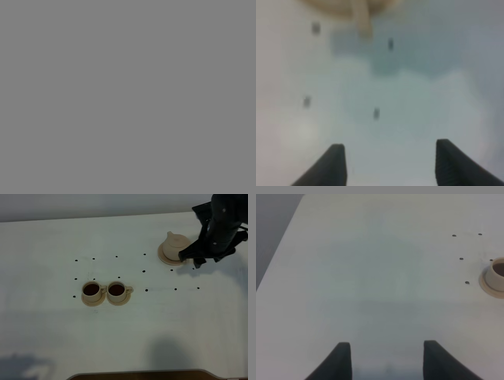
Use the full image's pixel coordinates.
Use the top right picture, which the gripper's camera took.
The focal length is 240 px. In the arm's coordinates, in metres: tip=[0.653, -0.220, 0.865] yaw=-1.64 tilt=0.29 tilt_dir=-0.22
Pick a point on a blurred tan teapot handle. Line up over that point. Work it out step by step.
Blurred tan teapot handle: at (361, 17)
Going straight down, the gripper lands at: (373, 109)
Offset right in the picture ≈ -0.012 m
Offset up in the picture ≈ 0.086 m
Picture right, in the arm's axes = (cos(yaw), sin(yaw)) = (cos(-1.64), sin(-1.64)) = (-0.069, -0.998)
Picture up, in the arm's axes = (-sin(yaw), cos(yaw)) = (0.998, -0.069)
Move = offset right × picture right + offset up × picture up = -0.012 × (-0.069, -0.998) + 0.086 × (0.998, -0.069) = (0.087, 0.006) m
New position = tip + move = (0.653, -0.220) + (0.087, 0.006) = (0.740, -0.214) m
Length of the move = √(0.087² + 0.006²) = 0.087 m
Already lined up (within 0.02 m)? 0.087 ≥ 0.02, so no
